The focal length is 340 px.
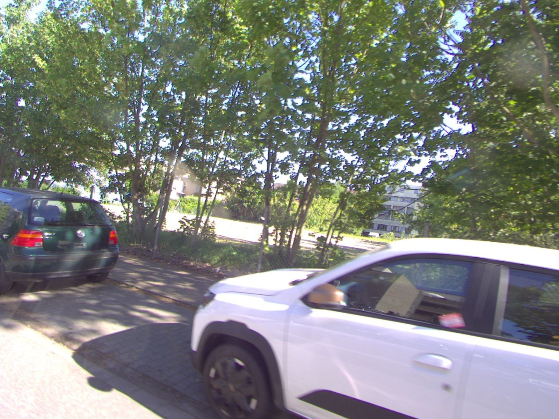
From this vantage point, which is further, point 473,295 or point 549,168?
point 549,168

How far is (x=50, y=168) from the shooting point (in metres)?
13.0

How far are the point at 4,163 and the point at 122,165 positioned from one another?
319 inches

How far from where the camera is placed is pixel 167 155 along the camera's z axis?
1166 centimetres

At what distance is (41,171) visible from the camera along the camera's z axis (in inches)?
558

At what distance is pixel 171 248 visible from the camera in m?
8.36

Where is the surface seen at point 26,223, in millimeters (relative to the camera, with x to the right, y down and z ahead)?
(-3356, 180, 4395)

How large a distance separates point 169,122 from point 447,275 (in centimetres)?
684

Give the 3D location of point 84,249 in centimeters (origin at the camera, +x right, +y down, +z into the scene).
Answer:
(-289, 56, 494)

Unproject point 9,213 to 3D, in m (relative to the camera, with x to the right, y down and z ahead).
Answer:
(-3.68, 0.05, 4.51)

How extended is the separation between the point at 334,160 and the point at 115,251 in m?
6.66

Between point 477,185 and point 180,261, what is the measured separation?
21.9 feet

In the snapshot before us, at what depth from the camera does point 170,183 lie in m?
10.4

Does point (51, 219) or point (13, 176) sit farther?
point (13, 176)

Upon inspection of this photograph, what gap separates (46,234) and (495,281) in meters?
4.97

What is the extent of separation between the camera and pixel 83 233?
16.2 feet

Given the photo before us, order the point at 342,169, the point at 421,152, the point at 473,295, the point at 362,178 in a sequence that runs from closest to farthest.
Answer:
the point at 473,295 → the point at 421,152 → the point at 362,178 → the point at 342,169

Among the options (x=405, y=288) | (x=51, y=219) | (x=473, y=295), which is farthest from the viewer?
(x=51, y=219)

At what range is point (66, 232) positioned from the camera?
4.71 m

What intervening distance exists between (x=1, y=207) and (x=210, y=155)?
7.59 m

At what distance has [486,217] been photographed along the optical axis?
8368 millimetres

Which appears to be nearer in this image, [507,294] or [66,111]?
[507,294]

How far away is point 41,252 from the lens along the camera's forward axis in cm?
439
